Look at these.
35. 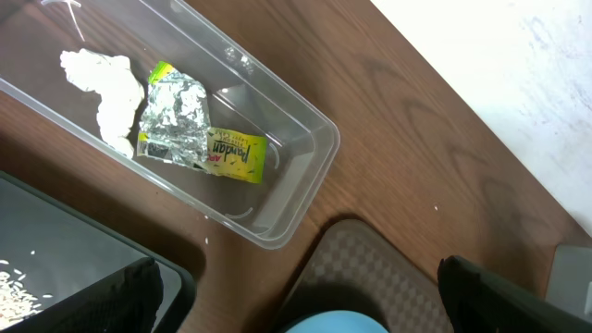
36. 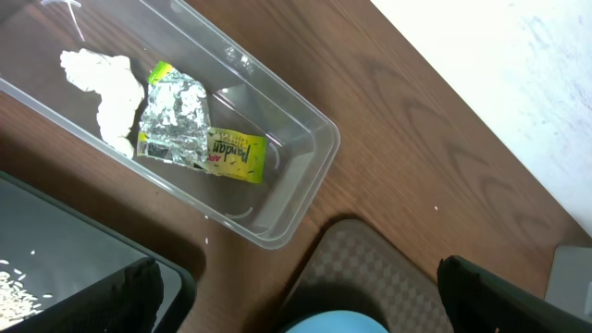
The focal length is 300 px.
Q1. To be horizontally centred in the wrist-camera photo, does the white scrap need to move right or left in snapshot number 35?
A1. right

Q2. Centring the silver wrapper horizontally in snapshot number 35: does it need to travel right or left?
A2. right

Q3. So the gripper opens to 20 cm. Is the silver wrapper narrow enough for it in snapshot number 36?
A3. Yes

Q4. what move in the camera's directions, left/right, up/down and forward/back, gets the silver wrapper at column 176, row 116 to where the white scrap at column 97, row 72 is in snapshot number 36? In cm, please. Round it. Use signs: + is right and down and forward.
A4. -6, -4, -3

